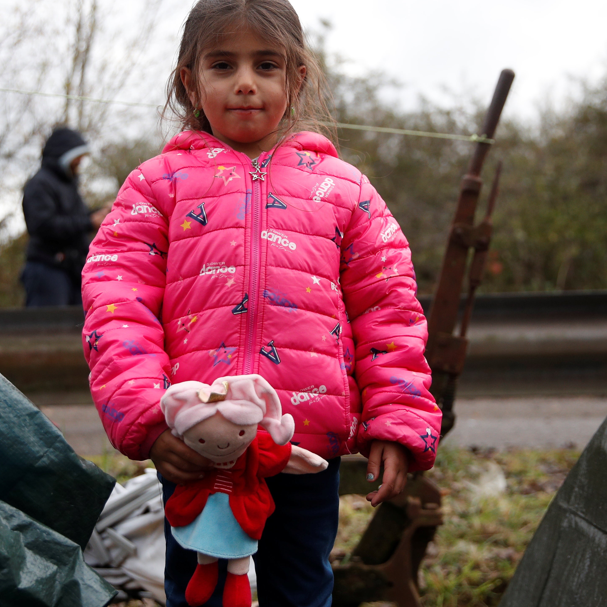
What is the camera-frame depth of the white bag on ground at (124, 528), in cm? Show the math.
Opposite edges: (149, 468), (149, 597)
Actual size across the view ≈ 37.7 cm
Size in pixels = 597 - 468 = 129 px
Focal length ≈ 730 px
Distance = focal length · actual size / size in pixels = 730 · 37.7 / 129 = 213.3 cm
